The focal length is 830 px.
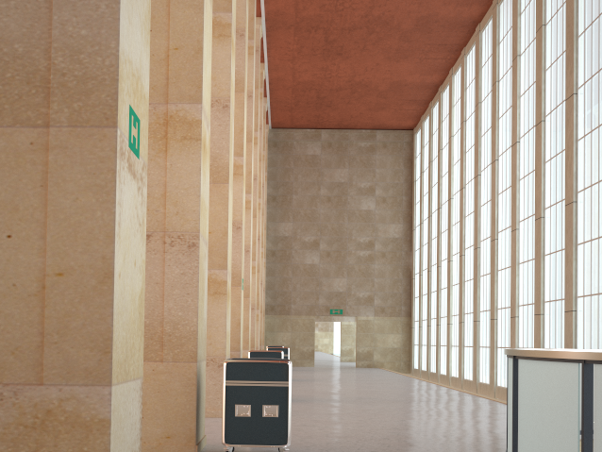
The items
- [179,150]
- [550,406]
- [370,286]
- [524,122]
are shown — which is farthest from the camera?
[370,286]

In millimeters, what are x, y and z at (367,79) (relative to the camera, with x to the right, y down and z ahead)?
(3896, -8552, 50635)

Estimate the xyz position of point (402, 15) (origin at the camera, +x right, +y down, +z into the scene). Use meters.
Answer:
(4.77, -9.89, 41.03)

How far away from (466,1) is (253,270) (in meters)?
15.6

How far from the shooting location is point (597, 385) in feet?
28.1

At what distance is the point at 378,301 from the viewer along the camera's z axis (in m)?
60.5

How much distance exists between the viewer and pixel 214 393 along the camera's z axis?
19.4 metres

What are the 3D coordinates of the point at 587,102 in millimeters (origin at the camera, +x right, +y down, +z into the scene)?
(8921, -3807, 26964)

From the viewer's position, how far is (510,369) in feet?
38.7

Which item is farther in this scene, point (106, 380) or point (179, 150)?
point (179, 150)

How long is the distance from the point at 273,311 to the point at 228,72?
41.0m

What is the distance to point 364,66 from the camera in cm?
4831

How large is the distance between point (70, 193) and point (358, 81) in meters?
45.4

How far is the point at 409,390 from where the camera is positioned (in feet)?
106

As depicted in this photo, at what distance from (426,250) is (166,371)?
4380 cm

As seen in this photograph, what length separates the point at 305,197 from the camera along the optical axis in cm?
6144

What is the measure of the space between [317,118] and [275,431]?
157 feet

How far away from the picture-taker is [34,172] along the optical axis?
22.0ft

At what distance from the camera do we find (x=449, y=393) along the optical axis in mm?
30850

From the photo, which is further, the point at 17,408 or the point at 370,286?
the point at 370,286

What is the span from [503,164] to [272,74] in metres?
17.7

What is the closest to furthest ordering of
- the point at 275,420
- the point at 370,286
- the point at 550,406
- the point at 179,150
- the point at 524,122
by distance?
1. the point at 550,406
2. the point at 275,420
3. the point at 179,150
4. the point at 524,122
5. the point at 370,286

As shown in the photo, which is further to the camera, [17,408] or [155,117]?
[155,117]
